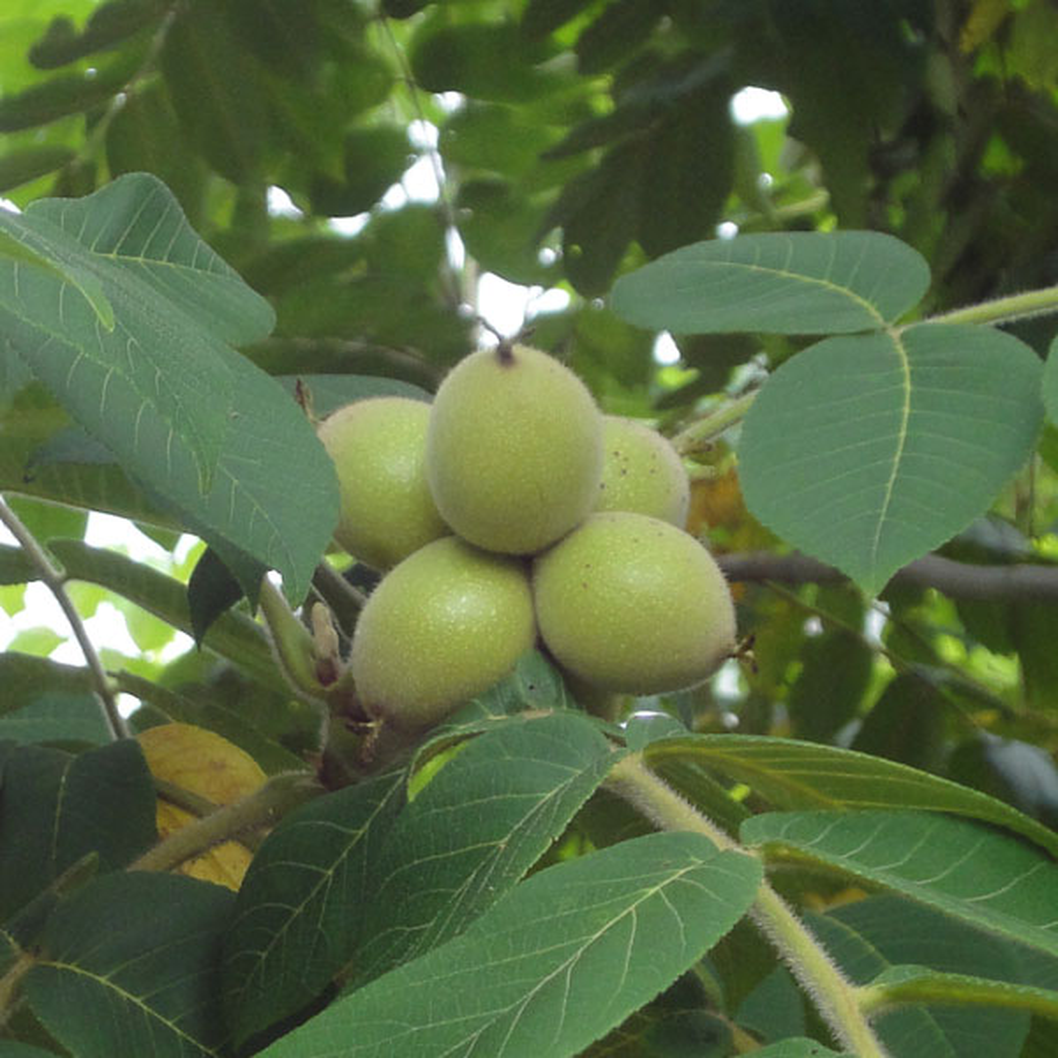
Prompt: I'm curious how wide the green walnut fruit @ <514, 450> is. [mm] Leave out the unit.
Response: 36

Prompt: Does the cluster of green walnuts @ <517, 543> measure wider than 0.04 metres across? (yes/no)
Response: Yes.

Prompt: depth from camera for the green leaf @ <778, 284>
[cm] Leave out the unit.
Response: 49.8

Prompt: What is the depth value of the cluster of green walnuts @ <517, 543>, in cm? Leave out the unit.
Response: 46.7

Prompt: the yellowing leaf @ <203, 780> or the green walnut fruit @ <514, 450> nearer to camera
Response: green walnut fruit

